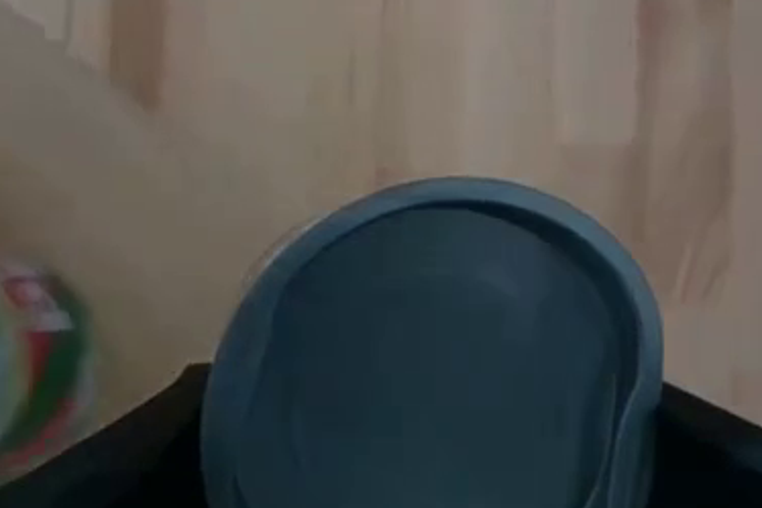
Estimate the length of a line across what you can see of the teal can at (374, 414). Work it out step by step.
Physical span ≈ 6.1 cm
Opposite edges: (202, 414), (652, 414)
Apparent span = 652 - 202 = 450 px
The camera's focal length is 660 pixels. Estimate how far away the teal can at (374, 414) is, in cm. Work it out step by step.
Depth = focal length · physical span / apparent span = 660 · 6.1 / 450 = 8.9 cm
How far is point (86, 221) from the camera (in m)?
0.18
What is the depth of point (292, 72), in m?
0.33
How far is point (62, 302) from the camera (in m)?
0.17
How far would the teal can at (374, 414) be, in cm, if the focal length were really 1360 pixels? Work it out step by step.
Depth = focal length · physical span / apparent span = 1360 · 6.1 / 450 = 18.4 cm
